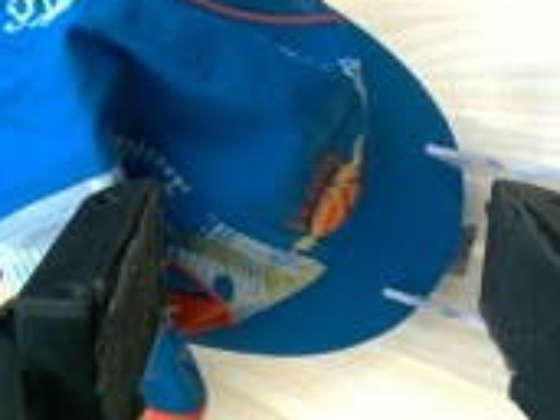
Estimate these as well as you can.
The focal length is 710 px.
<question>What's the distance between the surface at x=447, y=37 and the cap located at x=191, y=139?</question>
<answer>Roughly 22 cm.</answer>
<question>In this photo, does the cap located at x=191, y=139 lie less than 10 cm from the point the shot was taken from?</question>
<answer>No.</answer>
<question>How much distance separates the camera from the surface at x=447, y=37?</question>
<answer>Roughly 38 cm.</answer>
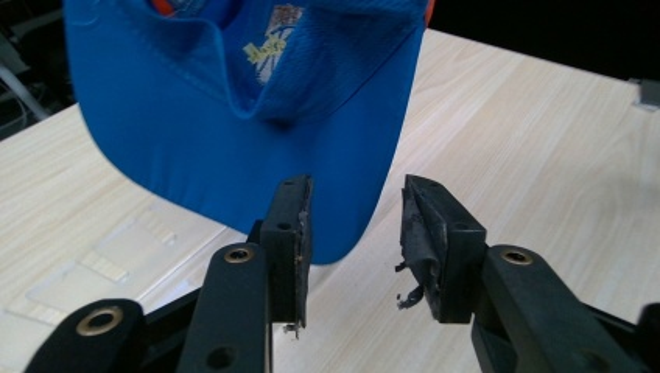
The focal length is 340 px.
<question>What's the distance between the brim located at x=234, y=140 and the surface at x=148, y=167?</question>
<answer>Roughly 5 cm.</answer>
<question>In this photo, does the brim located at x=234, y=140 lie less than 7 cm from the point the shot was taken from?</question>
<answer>No.</answer>
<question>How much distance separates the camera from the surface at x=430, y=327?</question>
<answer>Roughly 22 cm.</answer>
